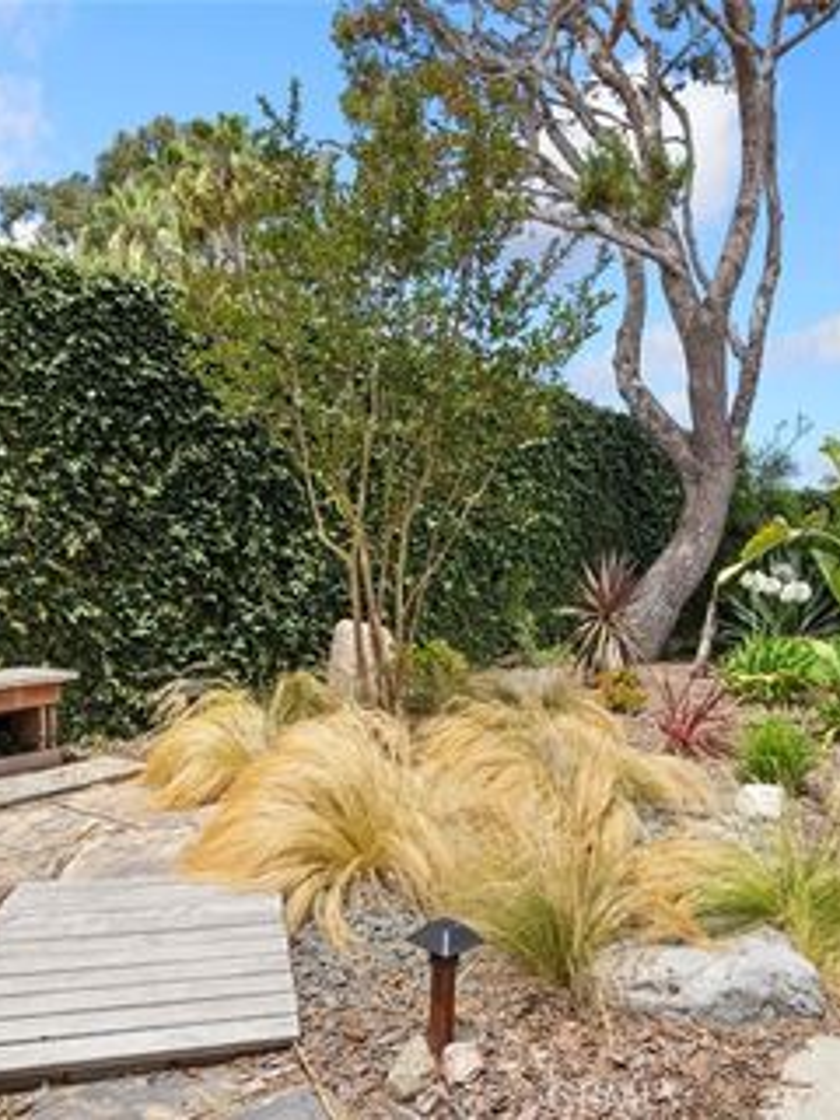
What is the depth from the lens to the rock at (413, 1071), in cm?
255.5
